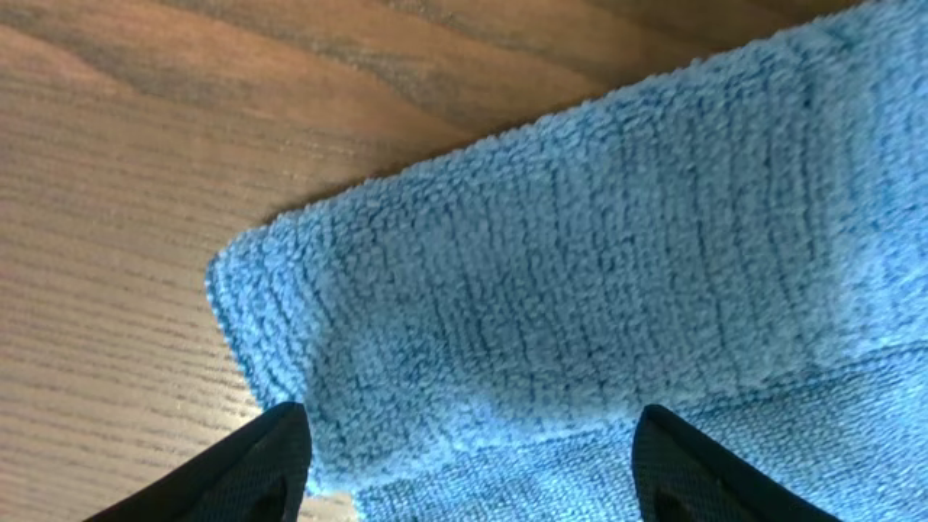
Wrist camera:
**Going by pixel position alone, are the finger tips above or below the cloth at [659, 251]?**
The finger tips appear below the cloth at [659, 251] in the picture.

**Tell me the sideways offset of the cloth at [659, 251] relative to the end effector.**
Should be 4.1 centimeters to the right.

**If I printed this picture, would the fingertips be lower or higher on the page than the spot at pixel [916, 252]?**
The fingertips are lower in the picture.

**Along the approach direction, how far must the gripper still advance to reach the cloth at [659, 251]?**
Looks like 2.0 centimeters.

